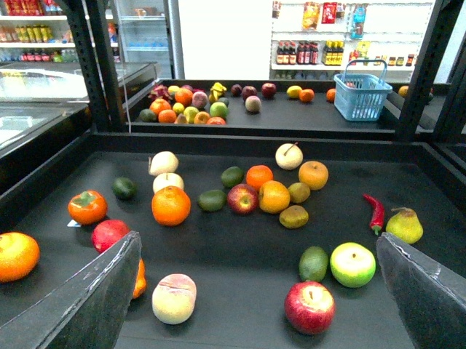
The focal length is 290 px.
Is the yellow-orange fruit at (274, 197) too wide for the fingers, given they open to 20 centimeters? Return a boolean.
False
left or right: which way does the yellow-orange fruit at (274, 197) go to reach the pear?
Right.
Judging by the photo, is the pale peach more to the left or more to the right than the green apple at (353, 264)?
Left.
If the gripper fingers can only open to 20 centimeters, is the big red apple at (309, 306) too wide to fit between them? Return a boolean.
False
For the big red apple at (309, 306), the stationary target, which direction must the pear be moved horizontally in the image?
Left.
